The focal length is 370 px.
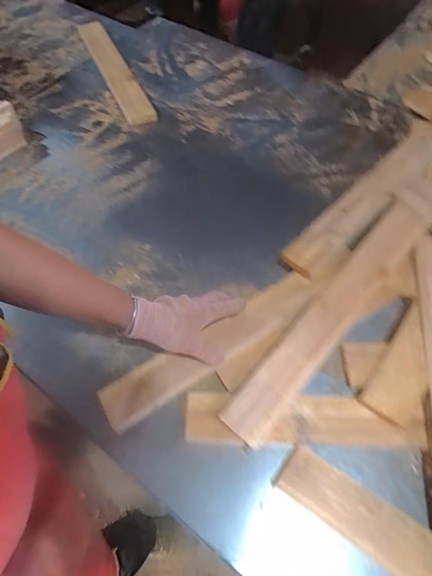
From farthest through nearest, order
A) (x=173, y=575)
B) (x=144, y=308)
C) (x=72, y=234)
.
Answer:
(x=173, y=575), (x=72, y=234), (x=144, y=308)

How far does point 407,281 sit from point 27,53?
126.9 cm

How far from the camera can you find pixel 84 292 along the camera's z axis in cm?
48.5

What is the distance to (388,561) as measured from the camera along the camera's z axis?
0.472 meters

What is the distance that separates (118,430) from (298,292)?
36.2 centimetres

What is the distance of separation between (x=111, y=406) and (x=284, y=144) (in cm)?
68.8

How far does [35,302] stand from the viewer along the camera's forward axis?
1.572 feet

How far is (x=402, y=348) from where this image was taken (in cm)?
58.6

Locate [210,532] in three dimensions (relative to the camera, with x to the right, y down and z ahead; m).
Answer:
(-0.008, 0.333, 0.508)

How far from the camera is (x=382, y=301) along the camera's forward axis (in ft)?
2.042

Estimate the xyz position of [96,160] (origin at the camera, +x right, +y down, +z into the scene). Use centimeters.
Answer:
(-28.8, -30.6, 90.0)

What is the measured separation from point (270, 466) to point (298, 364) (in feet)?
0.487

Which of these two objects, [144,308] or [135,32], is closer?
[144,308]

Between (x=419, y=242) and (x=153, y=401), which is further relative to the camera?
(x=419, y=242)

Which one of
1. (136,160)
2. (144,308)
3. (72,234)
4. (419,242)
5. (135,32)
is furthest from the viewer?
(135,32)

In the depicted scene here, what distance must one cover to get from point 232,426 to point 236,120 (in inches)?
29.05

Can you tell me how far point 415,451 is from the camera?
52.9 cm

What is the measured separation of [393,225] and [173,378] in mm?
469

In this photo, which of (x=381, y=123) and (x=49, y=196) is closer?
(x=49, y=196)

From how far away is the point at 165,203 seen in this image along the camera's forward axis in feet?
2.662

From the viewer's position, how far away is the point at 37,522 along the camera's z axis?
0.544 metres

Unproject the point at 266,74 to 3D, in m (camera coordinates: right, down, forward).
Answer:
(0.142, -0.600, 1.049)

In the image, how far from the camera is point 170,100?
1007 mm
